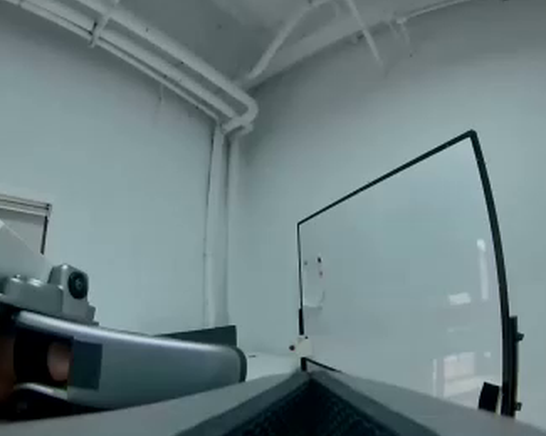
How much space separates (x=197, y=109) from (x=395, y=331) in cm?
217.0

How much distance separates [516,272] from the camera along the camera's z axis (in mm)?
963

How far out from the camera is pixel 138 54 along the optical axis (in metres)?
1.472

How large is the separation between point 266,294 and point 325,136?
134.1 centimetres

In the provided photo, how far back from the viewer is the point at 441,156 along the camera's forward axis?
0.712 meters

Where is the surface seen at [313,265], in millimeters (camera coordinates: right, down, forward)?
(228, 271, 1407)

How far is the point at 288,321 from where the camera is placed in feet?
5.894

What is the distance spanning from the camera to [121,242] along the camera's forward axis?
1.432 metres

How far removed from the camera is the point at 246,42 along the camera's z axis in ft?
7.366

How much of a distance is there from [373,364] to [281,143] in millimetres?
1881

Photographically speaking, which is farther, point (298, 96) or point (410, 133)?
point (298, 96)

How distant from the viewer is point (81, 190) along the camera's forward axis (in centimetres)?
131.7

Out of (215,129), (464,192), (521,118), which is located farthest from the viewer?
(215,129)

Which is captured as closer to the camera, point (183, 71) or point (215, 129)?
point (183, 71)

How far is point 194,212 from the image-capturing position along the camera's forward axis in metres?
1.885

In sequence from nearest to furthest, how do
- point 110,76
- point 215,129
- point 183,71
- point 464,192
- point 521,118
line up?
point 464,192
point 521,118
point 110,76
point 183,71
point 215,129

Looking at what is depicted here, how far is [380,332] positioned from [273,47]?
2.070 m

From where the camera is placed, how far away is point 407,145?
5.006ft

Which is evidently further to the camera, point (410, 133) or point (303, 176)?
point (303, 176)

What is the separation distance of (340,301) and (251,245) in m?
1.155

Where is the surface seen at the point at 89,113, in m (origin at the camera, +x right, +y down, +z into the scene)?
(-1.153, -0.679, 1.417)

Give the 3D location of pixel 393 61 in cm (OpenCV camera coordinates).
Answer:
(89.9, -126.3, 172.0)

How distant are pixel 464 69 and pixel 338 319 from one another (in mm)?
1853
